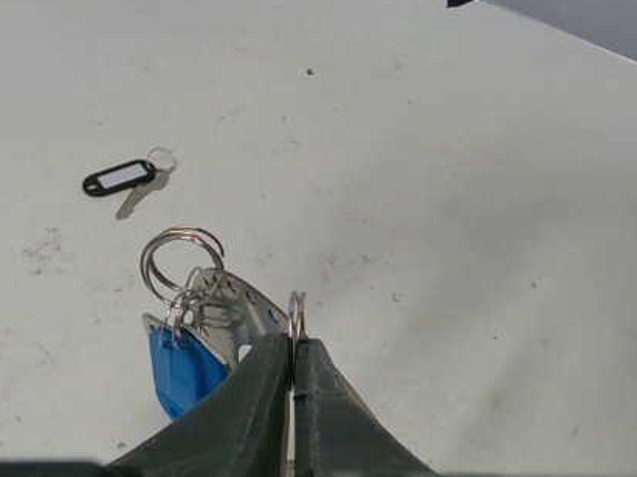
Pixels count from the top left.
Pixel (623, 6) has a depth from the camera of 68.6 cm.
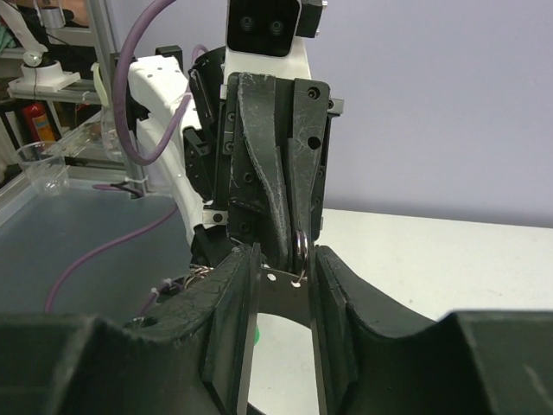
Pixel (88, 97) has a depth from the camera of 119.9 cm.
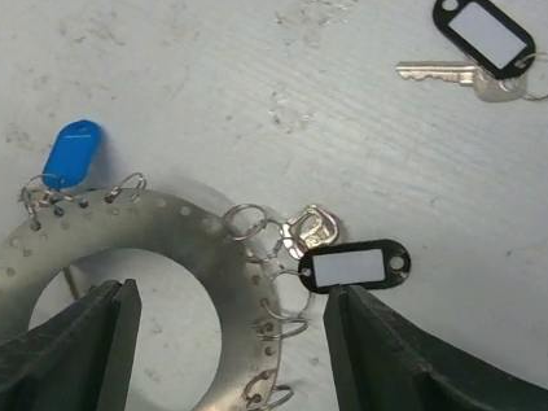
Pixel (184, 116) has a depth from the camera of 27.8 cm.
